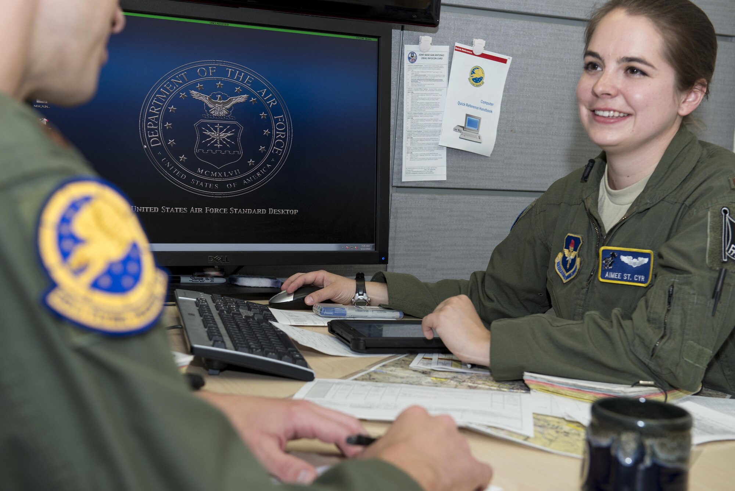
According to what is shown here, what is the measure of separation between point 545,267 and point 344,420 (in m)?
0.87

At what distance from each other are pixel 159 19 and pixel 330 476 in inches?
44.1

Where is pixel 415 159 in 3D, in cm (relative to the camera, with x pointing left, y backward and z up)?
(-11, -154, 20)

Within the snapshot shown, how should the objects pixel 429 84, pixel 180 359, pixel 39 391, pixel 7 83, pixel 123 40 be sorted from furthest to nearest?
pixel 429 84
pixel 123 40
pixel 180 359
pixel 7 83
pixel 39 391

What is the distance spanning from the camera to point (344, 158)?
4.53 feet

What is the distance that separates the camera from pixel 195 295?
3.57 feet

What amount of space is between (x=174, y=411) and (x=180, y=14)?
3.71 ft

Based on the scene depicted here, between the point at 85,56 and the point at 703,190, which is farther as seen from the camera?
the point at 703,190

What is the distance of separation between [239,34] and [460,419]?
0.98 m

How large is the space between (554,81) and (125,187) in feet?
3.42

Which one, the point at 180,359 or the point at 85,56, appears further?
the point at 180,359

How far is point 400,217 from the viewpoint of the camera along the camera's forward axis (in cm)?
155

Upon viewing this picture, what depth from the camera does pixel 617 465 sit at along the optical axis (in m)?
0.43

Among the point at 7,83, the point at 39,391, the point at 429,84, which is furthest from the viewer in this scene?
the point at 429,84

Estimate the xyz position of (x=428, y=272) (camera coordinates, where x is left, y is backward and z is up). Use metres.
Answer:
(-0.15, -1.59, -0.07)

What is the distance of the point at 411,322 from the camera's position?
1.10m

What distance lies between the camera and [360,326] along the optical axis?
1030 mm

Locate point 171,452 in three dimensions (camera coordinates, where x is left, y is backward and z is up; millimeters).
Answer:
(93, -306, -98)

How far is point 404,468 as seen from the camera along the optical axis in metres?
0.44

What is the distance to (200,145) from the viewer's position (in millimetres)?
1307

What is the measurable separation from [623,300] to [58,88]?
907 millimetres

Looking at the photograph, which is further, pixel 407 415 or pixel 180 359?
pixel 180 359

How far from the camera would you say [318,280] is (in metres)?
1.37
